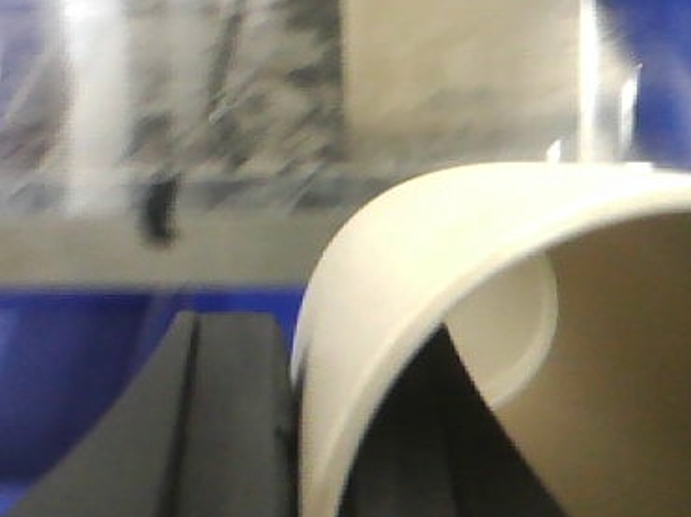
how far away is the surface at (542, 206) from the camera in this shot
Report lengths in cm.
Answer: 9.6cm or so.
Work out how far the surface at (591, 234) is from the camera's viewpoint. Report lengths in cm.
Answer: It's 16.3cm away.
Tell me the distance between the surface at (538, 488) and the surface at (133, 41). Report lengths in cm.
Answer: The distance is about 67.1cm.
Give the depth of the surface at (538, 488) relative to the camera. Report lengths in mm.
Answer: I'd estimate 85mm.
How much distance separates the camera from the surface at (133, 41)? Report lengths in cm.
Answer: 70.2cm from the camera.
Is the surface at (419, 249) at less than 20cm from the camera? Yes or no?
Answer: Yes.
